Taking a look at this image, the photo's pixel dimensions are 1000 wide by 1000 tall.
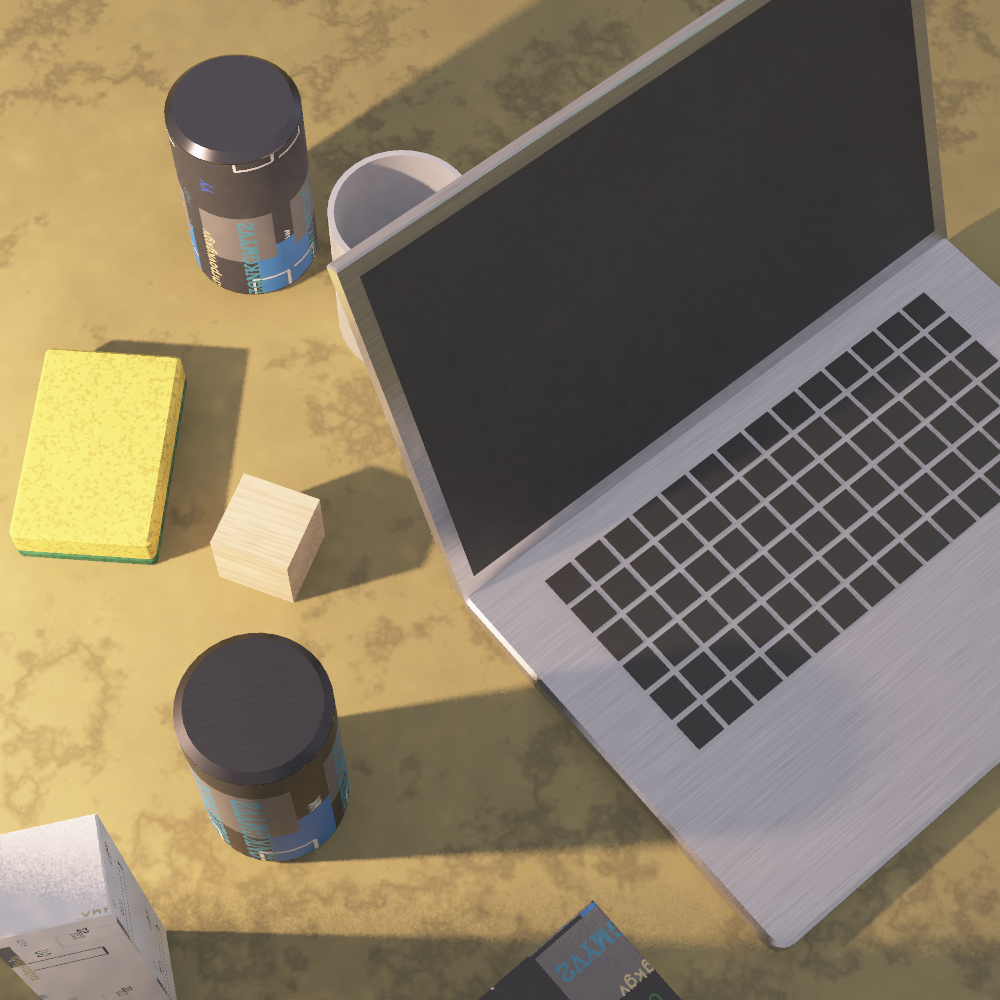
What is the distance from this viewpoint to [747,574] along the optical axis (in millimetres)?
909

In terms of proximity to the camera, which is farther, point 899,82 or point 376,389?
point 899,82

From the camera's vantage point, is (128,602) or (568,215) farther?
(128,602)

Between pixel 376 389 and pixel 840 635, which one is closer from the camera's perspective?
pixel 376 389

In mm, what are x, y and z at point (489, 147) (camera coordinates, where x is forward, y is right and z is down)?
(1036, -6, -196)

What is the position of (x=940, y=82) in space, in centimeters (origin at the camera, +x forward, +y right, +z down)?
(106.3, 25.1, -23.8)

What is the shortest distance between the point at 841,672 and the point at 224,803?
0.302 metres

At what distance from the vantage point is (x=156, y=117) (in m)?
1.041

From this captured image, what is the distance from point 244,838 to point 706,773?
0.214 metres

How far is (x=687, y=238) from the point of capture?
0.878m

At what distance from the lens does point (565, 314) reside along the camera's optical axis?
852 millimetres

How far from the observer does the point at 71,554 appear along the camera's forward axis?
3.001ft

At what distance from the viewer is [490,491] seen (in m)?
0.877

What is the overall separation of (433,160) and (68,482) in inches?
9.38

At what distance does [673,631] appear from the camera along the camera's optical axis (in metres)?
0.895

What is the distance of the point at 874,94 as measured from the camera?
2.991 ft

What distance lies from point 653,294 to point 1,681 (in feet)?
1.186

